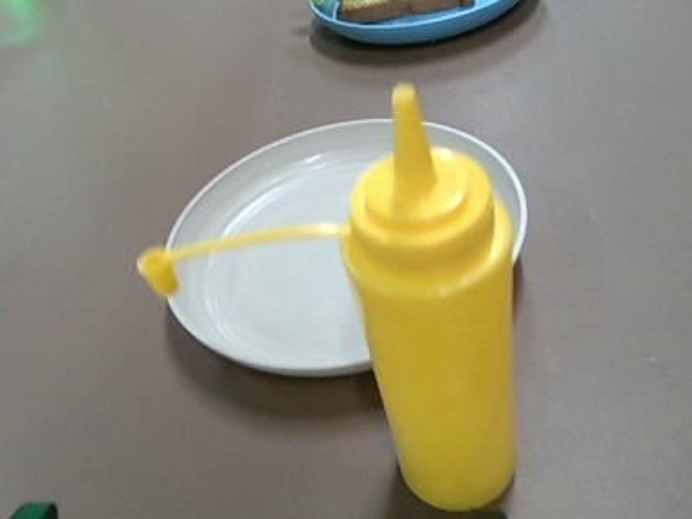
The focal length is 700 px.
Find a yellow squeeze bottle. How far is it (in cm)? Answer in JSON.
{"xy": [426, 247], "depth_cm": 17.2}
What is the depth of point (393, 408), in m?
0.235
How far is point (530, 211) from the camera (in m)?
0.389
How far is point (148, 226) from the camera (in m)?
0.460
